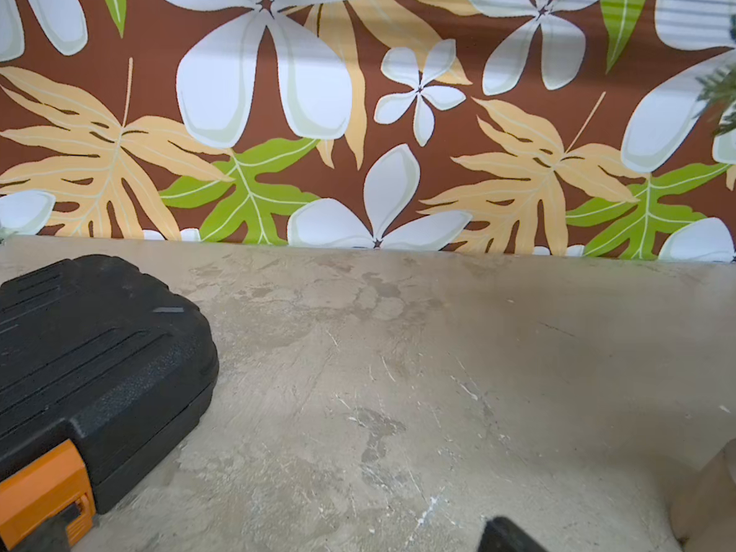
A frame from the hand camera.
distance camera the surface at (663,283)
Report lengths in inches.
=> Its depth is about 21.7 inches.
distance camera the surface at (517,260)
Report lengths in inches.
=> Its depth is about 21.2 inches.
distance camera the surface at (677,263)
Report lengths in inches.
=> Its depth is about 24.0 inches.
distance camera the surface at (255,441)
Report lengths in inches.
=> Its depth is about 9.6 inches.
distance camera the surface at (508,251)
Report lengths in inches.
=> Its depth is about 23.8 inches.
